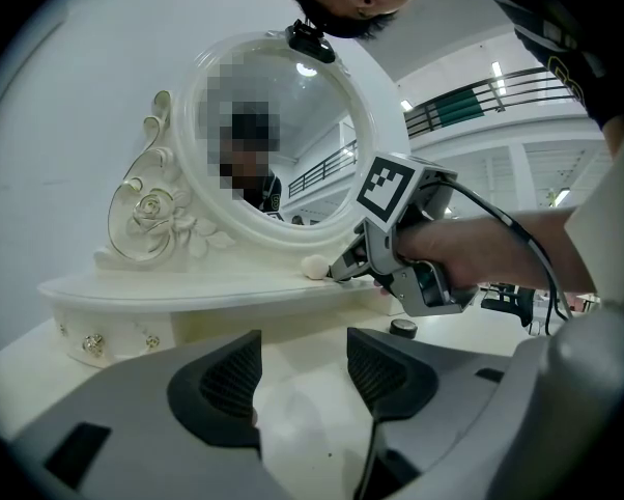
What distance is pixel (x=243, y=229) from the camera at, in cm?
approx. 23.5 centimetres
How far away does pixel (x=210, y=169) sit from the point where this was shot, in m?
approx. 0.204 metres
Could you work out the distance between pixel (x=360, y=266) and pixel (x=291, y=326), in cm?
approx. 15.1 centimetres
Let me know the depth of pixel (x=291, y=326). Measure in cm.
approx. 24.2 centimetres
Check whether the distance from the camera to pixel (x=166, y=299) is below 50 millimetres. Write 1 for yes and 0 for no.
0
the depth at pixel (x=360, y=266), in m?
approx. 0.191 metres
